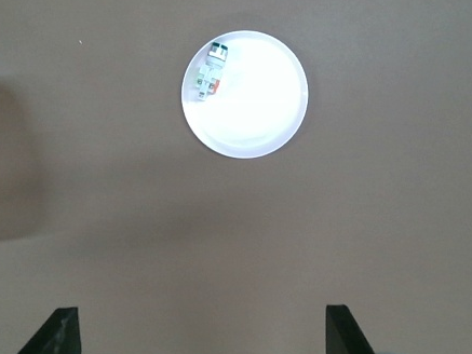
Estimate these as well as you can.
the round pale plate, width 7.2 inches
